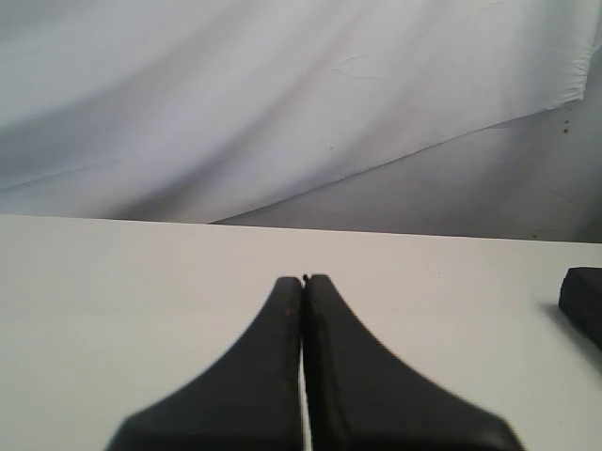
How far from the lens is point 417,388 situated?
67 mm

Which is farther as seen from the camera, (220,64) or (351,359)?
(220,64)

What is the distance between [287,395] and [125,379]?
0.387m

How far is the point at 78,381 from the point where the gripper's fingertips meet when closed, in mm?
351

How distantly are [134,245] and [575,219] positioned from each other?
3.099 ft

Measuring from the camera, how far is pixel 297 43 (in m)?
0.864

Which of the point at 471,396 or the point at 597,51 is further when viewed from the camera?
the point at 597,51

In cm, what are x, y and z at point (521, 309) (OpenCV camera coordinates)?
(26.7, 12.6, 56.2)

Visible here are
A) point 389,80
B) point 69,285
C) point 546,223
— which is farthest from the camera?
point 546,223

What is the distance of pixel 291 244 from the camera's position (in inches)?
26.21

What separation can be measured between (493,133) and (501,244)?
324 millimetres

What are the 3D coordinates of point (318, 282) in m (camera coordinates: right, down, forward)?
(0.005, 0.019, 0.114)

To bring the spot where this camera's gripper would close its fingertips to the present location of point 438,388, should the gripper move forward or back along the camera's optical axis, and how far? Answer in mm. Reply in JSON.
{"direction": "back", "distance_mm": 51}

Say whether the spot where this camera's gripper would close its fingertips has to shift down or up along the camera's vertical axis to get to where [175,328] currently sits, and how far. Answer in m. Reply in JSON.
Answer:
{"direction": "down", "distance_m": 0.093}

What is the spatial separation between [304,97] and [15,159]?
568mm

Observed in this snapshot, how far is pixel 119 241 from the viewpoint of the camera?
62.9 centimetres

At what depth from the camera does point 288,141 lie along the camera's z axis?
93.3cm

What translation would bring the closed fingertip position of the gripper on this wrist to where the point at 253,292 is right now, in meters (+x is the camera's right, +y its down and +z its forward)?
(-0.055, 0.071, 0.422)

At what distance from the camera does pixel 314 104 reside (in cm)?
91.1

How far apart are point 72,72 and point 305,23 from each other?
43.1 cm

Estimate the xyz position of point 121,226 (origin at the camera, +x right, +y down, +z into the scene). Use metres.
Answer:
(-0.256, 0.032, 0.671)

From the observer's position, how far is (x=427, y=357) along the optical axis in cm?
46.1

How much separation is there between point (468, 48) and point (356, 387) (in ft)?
3.107

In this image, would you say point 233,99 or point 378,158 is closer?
point 233,99

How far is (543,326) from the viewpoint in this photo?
1.743 feet

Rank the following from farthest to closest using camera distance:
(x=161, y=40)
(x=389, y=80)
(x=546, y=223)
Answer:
1. (x=546, y=223)
2. (x=389, y=80)
3. (x=161, y=40)

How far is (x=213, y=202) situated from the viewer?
0.966 m
